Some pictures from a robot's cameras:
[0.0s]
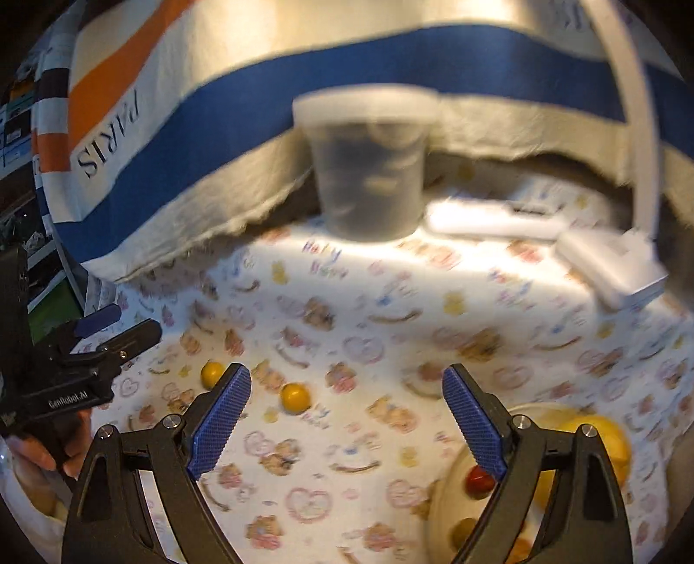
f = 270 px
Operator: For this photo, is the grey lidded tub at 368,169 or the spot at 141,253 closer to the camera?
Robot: The grey lidded tub at 368,169
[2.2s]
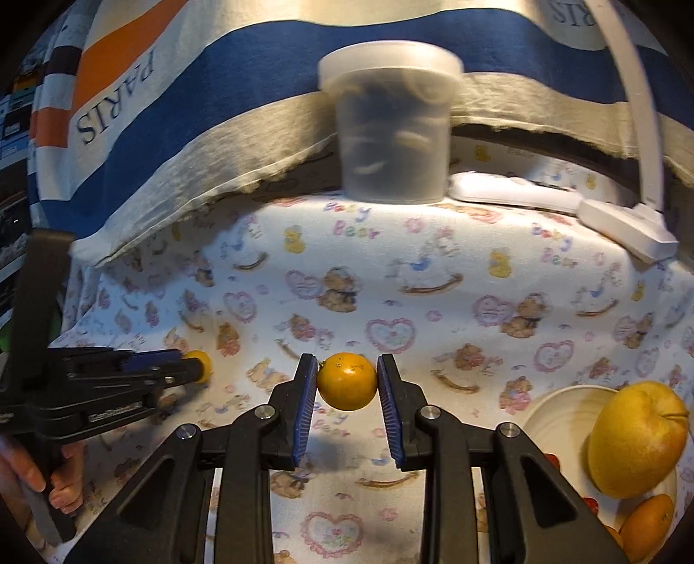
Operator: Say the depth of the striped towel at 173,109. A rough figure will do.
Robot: Approximately 124 millimeters
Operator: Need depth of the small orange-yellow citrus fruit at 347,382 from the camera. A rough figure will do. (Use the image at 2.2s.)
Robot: Approximately 110 millimeters
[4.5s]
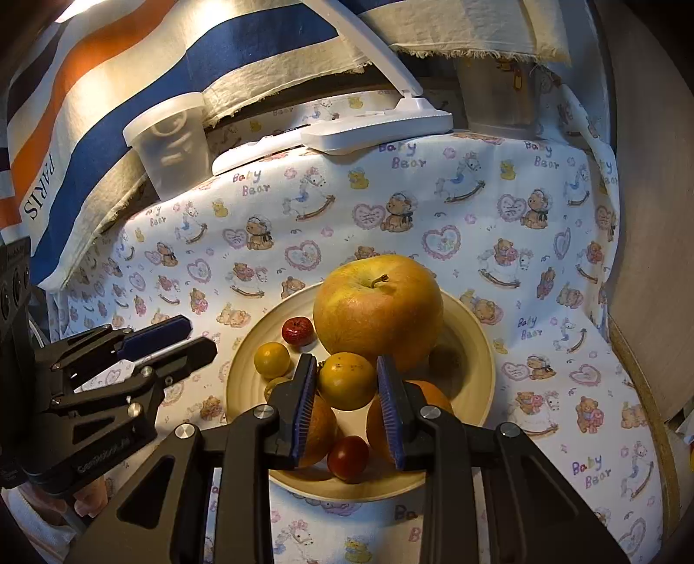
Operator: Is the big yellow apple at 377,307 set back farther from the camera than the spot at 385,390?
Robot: Yes
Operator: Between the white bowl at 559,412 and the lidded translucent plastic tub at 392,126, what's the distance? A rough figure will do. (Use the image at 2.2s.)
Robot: Approximately 241 millimeters
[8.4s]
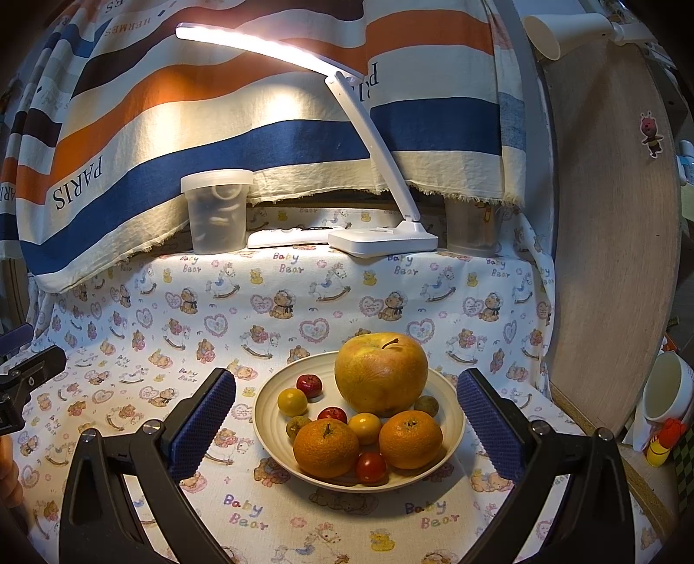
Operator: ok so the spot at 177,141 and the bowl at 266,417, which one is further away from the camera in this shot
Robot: The spot at 177,141
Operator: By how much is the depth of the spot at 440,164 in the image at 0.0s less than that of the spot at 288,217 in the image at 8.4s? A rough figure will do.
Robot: 173 millimeters
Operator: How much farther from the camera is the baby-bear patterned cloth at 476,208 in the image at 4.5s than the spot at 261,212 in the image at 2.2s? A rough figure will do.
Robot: 29 millimeters
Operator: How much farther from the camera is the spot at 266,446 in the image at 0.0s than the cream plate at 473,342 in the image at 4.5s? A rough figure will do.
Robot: 37 millimeters
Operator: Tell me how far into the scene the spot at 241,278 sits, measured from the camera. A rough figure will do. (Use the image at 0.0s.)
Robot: Approximately 220 millimeters
